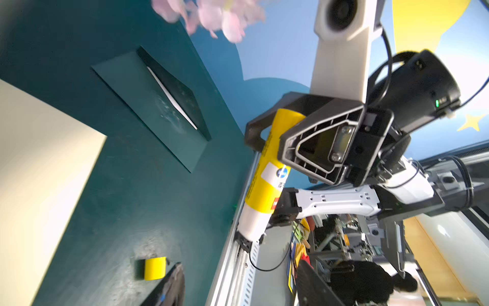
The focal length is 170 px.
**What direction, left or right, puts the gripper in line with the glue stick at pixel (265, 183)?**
right

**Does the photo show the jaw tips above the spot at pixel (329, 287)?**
yes

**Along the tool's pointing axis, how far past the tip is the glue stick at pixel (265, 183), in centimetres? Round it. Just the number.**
5

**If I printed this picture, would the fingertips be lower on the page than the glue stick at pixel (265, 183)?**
yes

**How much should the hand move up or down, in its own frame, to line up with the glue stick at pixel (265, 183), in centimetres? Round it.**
up by 2

